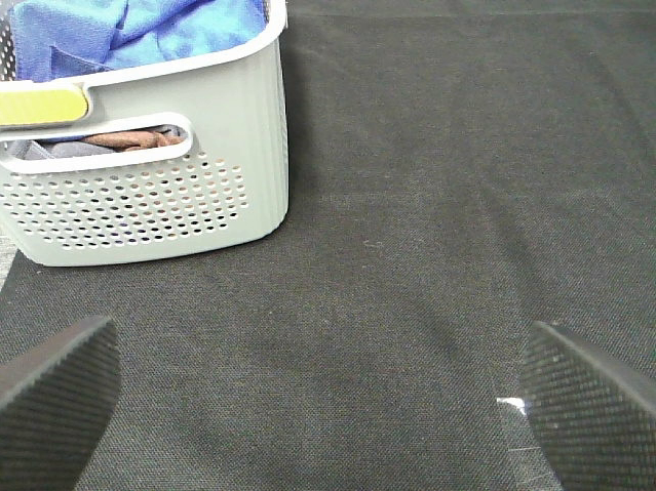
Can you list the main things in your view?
Basket, cloths, dark fabric surface, gripper fingers

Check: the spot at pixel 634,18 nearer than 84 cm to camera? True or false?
True

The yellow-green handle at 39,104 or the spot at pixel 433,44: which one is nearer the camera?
yellow-green handle at 39,104

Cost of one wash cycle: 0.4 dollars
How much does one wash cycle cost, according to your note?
One wash cycle costs 0.4 dollars.

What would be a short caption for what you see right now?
Laundry basket on dark fabric

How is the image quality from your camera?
Slightly grainy, but clear enough

